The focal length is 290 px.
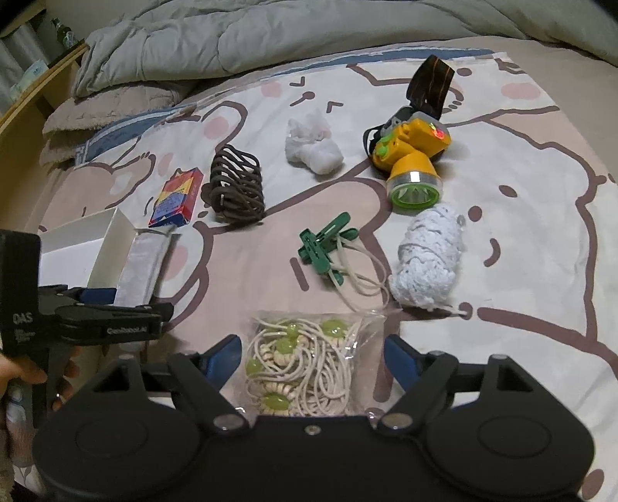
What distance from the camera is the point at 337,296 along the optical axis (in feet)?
0.726

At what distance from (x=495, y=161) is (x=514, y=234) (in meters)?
0.090

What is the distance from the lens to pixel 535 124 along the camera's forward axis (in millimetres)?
246

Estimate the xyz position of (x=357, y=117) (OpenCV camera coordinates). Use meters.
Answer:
(0.053, -0.189, 0.324)

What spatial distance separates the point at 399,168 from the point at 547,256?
0.152 meters

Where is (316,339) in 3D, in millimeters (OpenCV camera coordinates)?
(1, 45, 179)

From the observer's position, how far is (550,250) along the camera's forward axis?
18.5cm

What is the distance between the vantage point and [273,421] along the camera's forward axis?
56 mm

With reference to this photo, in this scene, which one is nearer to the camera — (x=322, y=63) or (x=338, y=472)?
(x=338, y=472)

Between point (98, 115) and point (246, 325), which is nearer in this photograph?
point (246, 325)

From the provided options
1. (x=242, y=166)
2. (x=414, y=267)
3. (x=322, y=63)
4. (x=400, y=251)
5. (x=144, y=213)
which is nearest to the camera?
(x=414, y=267)

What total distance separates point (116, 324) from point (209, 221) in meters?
0.167

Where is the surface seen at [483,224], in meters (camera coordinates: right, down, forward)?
(0.145, -0.038, 0.216)

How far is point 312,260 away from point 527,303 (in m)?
0.173

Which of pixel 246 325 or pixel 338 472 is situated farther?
pixel 246 325

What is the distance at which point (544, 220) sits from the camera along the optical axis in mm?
197

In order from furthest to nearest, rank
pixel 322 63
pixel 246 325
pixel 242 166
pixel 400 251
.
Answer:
pixel 322 63
pixel 242 166
pixel 246 325
pixel 400 251

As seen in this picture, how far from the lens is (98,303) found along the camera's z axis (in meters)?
0.242

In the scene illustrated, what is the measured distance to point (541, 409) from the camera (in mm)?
48

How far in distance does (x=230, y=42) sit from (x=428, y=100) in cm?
51.0

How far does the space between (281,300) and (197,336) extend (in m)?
0.085

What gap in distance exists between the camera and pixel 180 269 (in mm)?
281

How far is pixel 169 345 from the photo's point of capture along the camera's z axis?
239 mm
